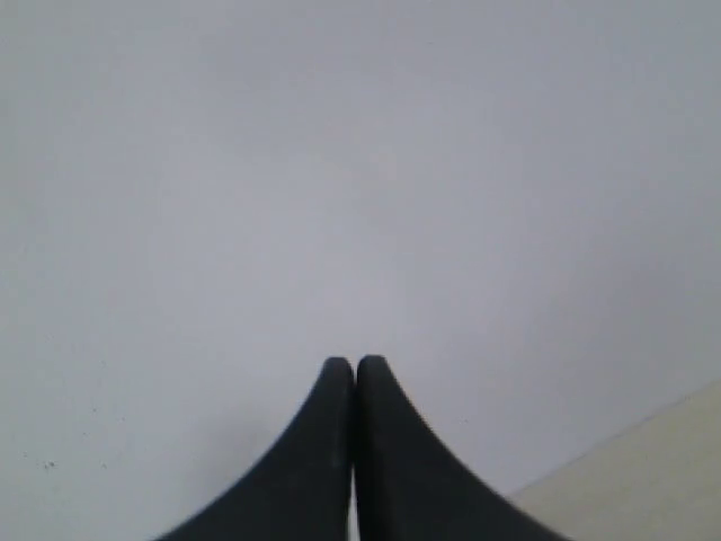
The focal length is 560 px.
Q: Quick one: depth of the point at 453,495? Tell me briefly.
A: 7.0 centimeters or so.
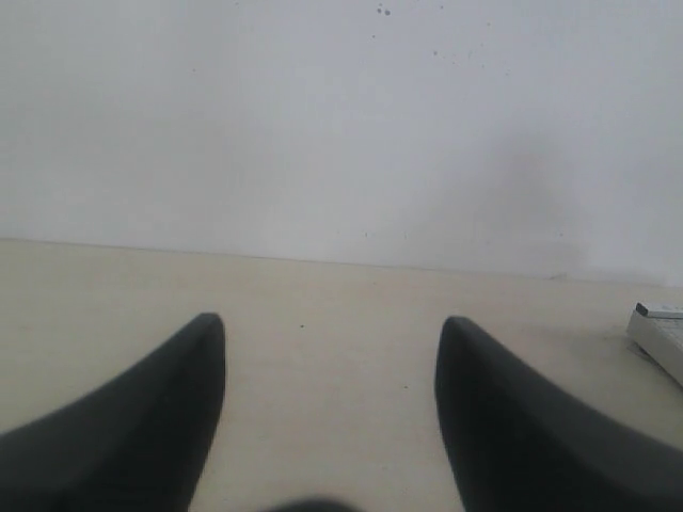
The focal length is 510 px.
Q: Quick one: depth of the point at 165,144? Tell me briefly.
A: 63.0 centimeters or so.
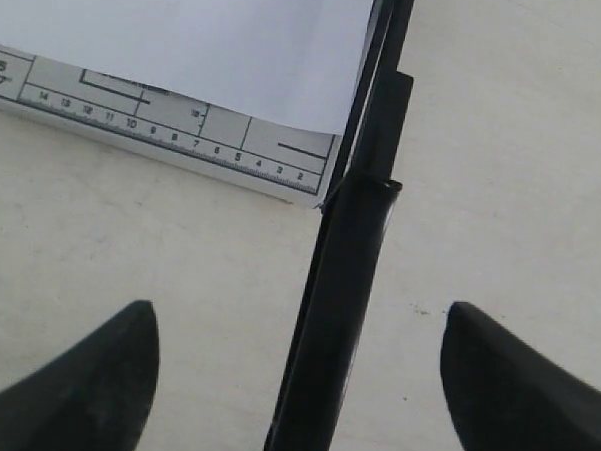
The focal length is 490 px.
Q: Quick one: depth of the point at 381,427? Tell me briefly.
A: 26.2 centimeters or so.
